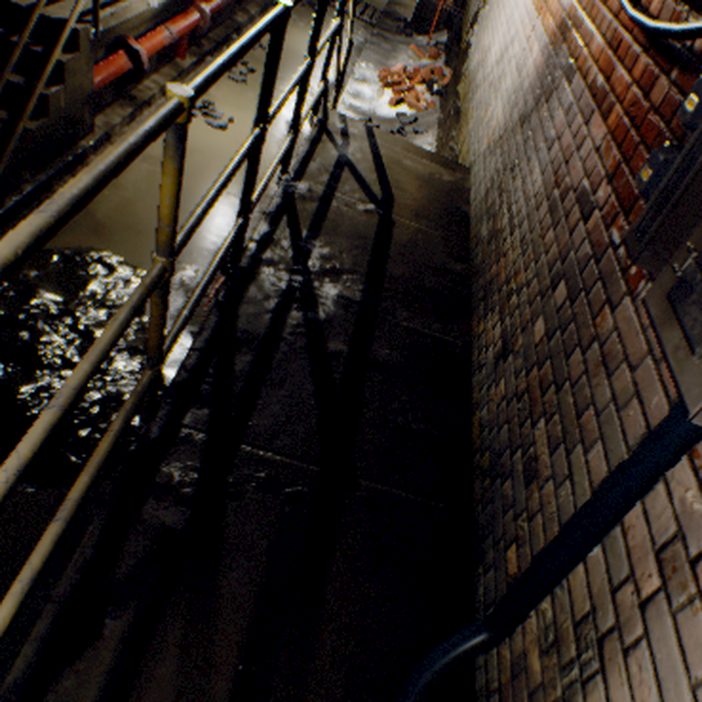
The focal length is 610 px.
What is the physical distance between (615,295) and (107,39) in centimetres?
555

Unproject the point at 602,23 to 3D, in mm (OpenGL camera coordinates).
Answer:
(1226, 1545, -3043)

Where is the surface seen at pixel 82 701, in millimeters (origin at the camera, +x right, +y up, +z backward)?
(-733, -973, -1654)

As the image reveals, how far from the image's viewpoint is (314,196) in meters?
4.36

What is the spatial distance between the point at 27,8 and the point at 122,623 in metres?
4.92

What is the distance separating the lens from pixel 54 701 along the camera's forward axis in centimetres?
164

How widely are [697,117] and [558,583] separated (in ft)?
4.18

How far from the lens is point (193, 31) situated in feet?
25.7

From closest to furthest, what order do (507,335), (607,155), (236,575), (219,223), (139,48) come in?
1. (236,575)
2. (607,155)
3. (507,335)
4. (219,223)
5. (139,48)

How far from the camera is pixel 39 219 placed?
1.16 metres

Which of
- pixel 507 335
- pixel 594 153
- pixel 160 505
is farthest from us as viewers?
pixel 507 335

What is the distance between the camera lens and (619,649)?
1283mm

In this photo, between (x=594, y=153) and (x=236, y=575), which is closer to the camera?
(x=236, y=575)

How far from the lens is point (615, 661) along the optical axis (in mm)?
1281

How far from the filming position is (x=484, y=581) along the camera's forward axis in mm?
2199

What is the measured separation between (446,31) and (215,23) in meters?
5.23

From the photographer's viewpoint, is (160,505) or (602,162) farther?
(602,162)

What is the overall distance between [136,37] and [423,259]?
177 inches

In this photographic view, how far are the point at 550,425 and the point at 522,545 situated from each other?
0.44 m

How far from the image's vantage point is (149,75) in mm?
7174

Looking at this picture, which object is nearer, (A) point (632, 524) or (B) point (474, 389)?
(A) point (632, 524)

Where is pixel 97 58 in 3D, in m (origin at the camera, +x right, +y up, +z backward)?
(-2.21, 2.56, -6.17)

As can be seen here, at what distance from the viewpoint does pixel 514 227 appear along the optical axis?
3.50 meters
